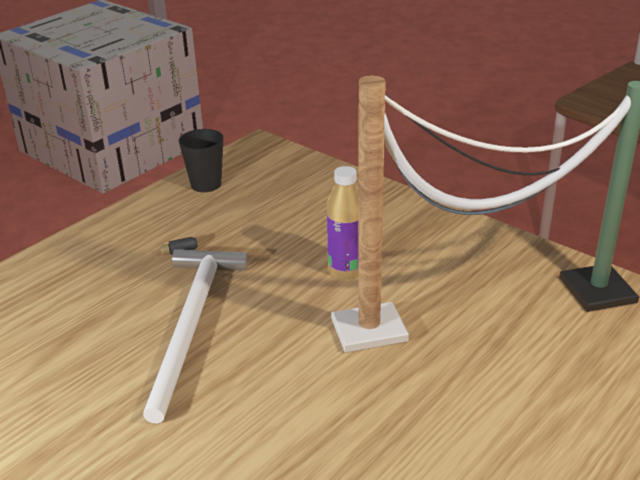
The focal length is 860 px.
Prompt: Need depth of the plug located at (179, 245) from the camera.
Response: Approximately 4.3 ft

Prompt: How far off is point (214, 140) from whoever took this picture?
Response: Approximately 4.8 ft

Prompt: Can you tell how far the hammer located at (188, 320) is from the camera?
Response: Approximately 3.8 ft

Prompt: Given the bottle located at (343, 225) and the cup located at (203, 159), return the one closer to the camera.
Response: The bottle

